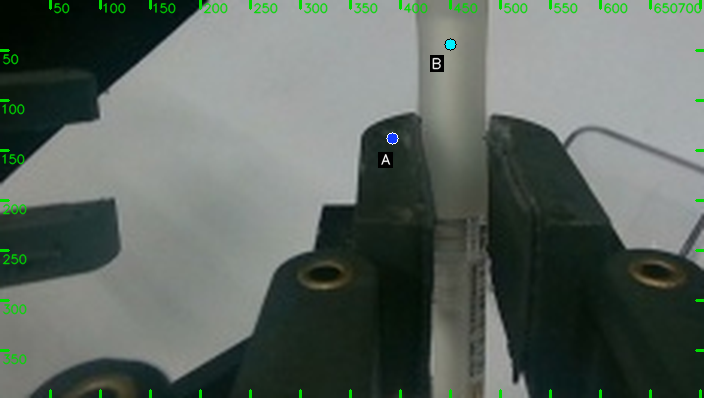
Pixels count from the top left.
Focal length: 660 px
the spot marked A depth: 10 cm
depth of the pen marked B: 9 cm
